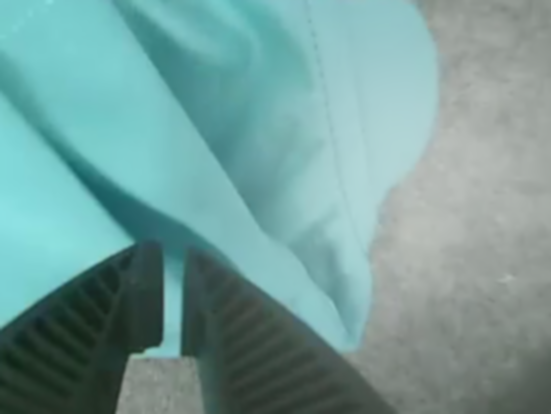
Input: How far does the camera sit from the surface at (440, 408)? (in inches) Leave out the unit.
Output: 8.3
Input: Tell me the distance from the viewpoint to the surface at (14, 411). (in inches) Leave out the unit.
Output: 3.4
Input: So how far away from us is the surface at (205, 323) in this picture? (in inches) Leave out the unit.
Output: 4.4
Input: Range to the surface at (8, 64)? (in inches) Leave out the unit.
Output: 5.7
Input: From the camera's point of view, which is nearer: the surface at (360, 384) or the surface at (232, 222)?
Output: surface at (360, 384)
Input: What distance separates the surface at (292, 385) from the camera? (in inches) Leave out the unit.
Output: 3.8
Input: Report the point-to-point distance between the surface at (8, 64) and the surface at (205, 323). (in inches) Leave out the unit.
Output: 3.0
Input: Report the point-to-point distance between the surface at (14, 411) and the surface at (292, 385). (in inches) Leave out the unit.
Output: 1.4
